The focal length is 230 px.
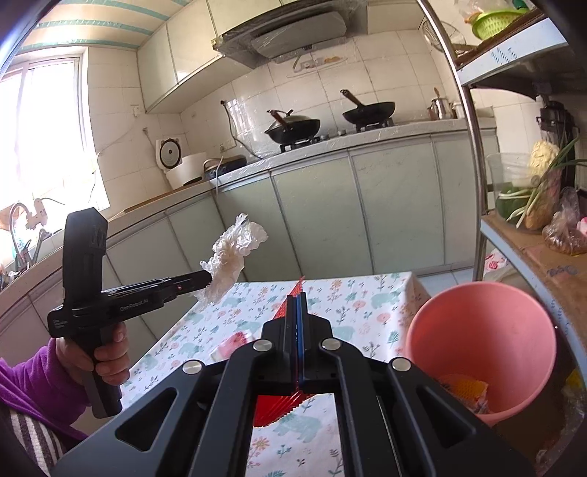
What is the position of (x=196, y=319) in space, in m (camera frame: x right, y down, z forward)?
(-0.241, 0.189, 0.497)

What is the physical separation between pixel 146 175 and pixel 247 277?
1.07 metres

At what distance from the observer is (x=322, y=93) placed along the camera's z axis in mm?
1328

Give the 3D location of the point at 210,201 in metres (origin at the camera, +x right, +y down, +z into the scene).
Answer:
(-0.475, -0.233, 1.213)

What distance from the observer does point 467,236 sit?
90.8 centimetres

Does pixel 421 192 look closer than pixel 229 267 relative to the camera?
No

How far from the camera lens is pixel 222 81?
138.1 cm

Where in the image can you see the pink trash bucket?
(481, 341)

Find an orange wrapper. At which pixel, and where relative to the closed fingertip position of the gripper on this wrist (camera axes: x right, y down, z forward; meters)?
(462, 389), offset (0.281, 0.210, 0.108)

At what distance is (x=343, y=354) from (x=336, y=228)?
1065 mm

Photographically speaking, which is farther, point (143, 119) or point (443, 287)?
point (143, 119)

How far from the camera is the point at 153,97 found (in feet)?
4.06

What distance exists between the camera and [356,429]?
0.04m

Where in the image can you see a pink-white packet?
(234, 341)

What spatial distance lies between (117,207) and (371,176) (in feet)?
4.97

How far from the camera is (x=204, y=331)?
17.61 inches

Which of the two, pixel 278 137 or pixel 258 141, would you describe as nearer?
pixel 278 137

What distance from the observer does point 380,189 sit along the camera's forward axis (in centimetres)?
97.1

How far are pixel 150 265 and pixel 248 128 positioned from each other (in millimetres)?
1280

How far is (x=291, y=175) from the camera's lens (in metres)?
1.07
